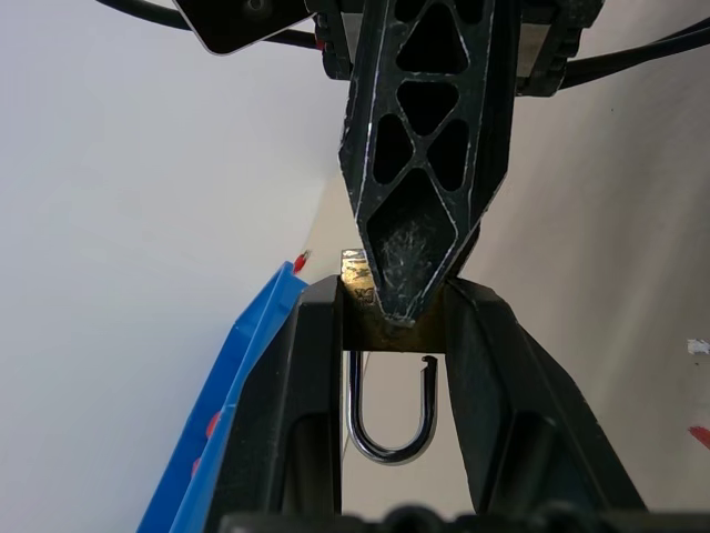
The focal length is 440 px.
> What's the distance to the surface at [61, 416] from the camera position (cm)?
55.3
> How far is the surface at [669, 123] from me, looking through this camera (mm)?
177
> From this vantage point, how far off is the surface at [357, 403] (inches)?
3.8
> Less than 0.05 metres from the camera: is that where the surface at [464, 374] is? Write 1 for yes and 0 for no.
0
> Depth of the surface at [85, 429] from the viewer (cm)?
55.8
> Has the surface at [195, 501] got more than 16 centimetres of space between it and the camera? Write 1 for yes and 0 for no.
1
